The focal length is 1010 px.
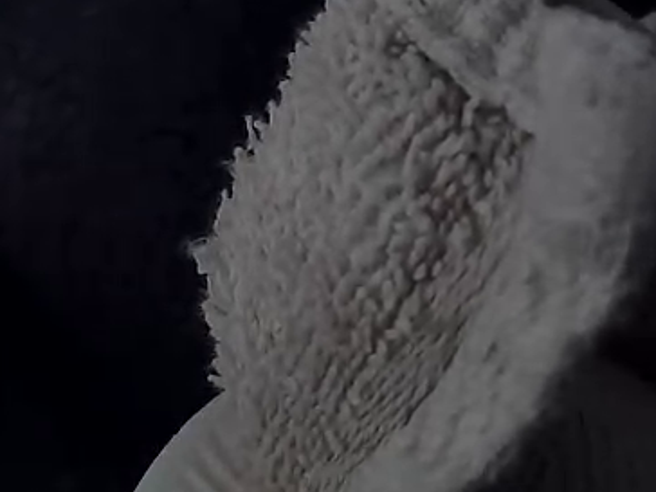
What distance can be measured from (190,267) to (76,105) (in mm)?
82

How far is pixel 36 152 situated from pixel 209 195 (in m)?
0.087

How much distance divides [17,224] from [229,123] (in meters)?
0.097

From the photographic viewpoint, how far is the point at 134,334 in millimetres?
278

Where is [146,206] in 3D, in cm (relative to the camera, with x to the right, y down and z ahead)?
(-5.2, -1.1, 28.5)

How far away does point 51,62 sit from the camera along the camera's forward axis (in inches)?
12.94

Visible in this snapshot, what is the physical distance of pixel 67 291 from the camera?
30.0 cm

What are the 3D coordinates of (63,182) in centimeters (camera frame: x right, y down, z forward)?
(-8.4, -2.0, 31.1)

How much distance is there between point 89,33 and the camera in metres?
0.318

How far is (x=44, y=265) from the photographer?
1.014 feet

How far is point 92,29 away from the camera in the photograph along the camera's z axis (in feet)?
1.040

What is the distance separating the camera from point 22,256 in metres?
0.318

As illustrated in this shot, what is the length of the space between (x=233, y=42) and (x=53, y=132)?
0.263 feet

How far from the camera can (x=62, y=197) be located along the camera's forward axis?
310 millimetres

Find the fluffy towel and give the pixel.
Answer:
(372, 247)
